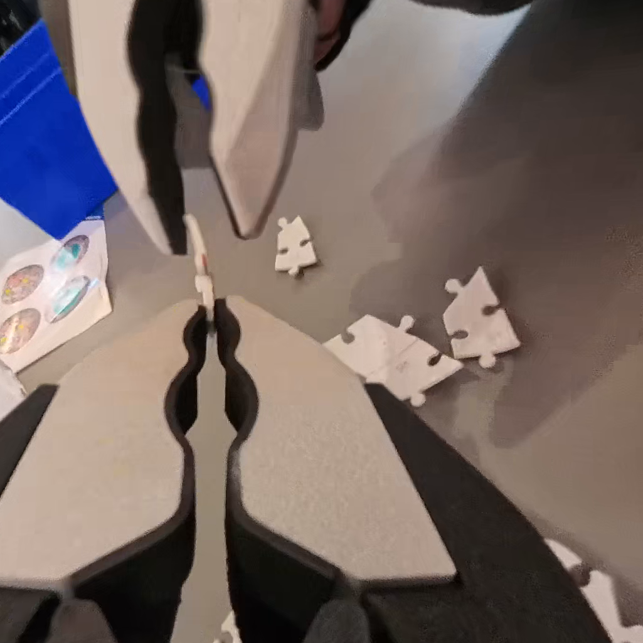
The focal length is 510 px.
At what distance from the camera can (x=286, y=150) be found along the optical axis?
5.05 inches

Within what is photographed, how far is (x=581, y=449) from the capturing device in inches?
7.23

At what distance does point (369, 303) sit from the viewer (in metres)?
0.250

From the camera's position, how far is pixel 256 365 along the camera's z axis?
3.91 inches

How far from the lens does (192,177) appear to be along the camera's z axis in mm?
384

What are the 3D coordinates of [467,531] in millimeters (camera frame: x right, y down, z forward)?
(19, 29, 73)

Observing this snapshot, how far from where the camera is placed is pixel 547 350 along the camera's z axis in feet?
0.680

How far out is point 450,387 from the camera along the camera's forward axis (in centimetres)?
21.2

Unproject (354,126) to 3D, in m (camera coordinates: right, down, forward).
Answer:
(0.017, -0.123, 0.335)

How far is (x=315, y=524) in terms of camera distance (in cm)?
7.0

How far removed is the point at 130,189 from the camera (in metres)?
0.136

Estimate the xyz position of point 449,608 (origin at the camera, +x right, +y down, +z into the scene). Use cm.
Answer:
(1.4, 3.4, 6.3)
